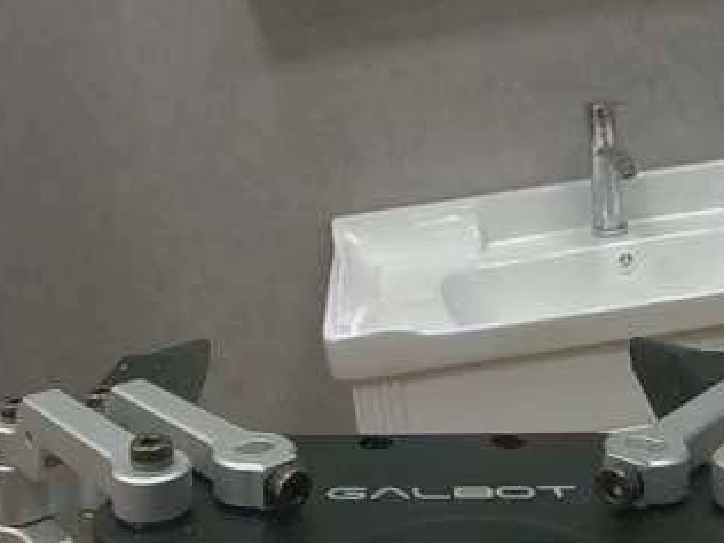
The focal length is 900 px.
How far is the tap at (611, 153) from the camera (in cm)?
128.6
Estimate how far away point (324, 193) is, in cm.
133.3
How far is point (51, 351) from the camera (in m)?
1.353
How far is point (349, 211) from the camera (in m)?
1.338
